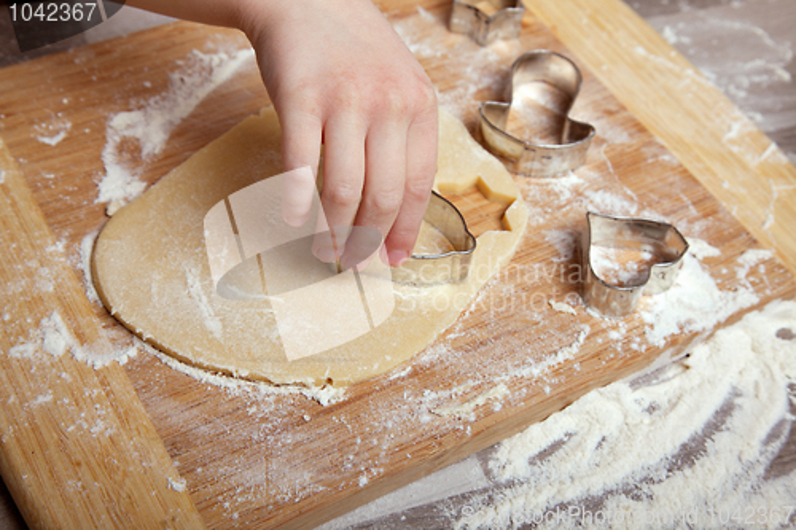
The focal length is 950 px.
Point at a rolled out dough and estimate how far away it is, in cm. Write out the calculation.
Position in the image: (245, 331)
Opposite edges: (96, 277), (516, 245)
Apparent size = √((516 − 96)² + (277 − 245)²) = 421 px
Actual size ≈ 20.0 cm
Distance from the camera = focal length × actual size ÷ apparent size = 950 × 20.0 ÷ 421 = 45.1 cm
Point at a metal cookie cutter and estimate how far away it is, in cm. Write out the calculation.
Position in the image: (530, 150)
Opposite edges: (534, 175), (545, 50)
Apparent size = √((545 − 534)² + (175 − 50)²) = 125 px
Actual size ≈ 6.8 cm
Distance from the camera = focal length × actual size ÷ apparent size = 950 × 6.8 ÷ 125 = 51.7 cm
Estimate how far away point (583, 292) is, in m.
0.465
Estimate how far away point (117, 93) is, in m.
0.524
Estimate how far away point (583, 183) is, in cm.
50.7
